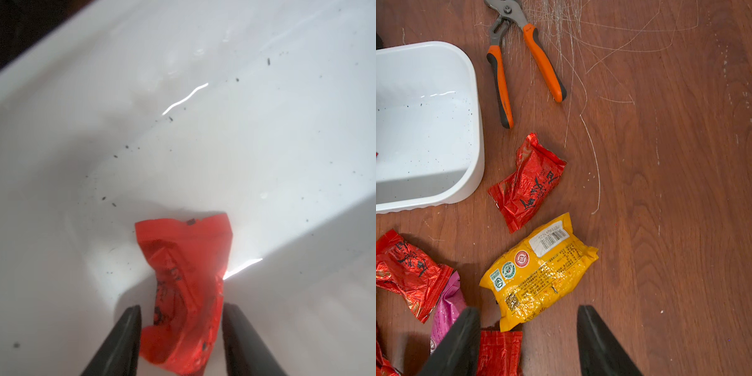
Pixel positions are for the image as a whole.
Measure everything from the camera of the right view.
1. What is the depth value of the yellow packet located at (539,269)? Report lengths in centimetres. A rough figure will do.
22
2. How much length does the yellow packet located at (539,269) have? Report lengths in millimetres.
100
